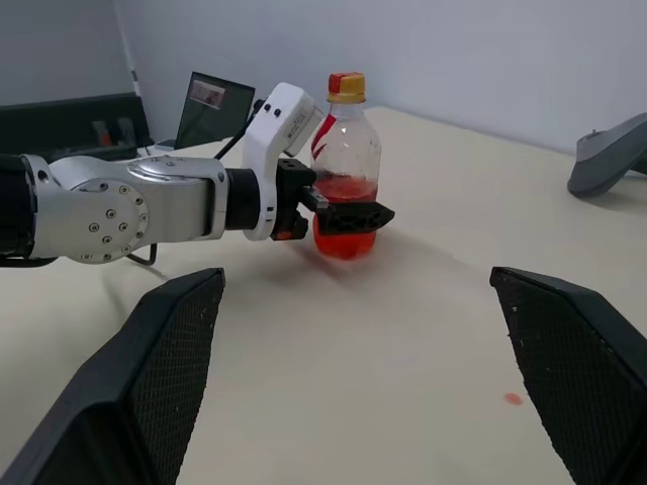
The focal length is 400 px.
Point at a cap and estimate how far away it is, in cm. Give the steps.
Location: (347, 86)
Endpoints: (329, 87), (365, 87)
Span in the image = 365 − 329 = 36 px
Physical span ≈ 3.0 cm
Depth = focal length × physical span ÷ span in the image = 400 × 3.0 ÷ 36 = 33.3 cm
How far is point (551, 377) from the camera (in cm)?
7.8
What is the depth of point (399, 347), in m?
0.282
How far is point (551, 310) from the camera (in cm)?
7.8
